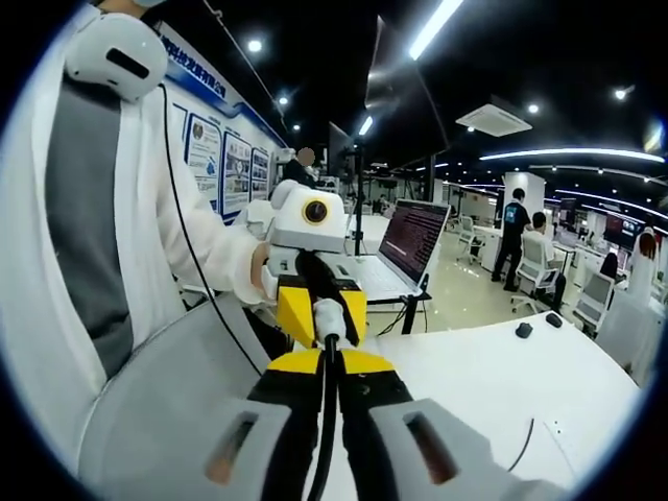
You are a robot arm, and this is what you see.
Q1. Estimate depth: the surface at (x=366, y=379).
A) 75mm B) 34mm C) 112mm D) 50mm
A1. A

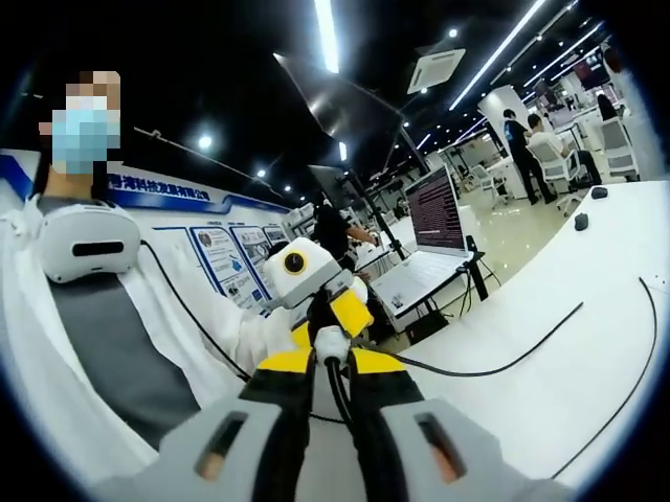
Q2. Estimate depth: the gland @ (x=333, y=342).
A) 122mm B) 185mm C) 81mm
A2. A

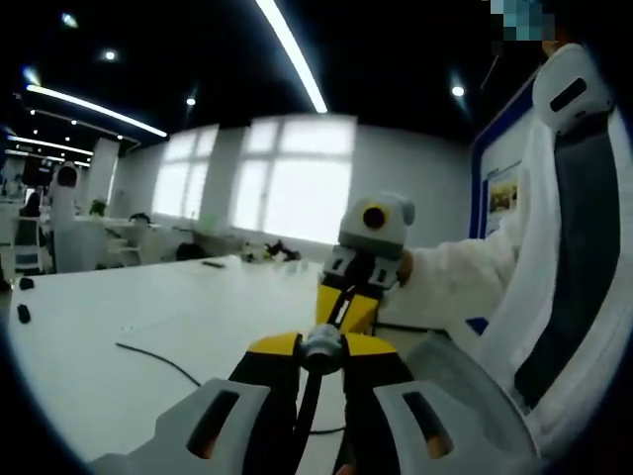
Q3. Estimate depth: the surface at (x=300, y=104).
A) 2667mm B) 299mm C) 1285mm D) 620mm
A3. A

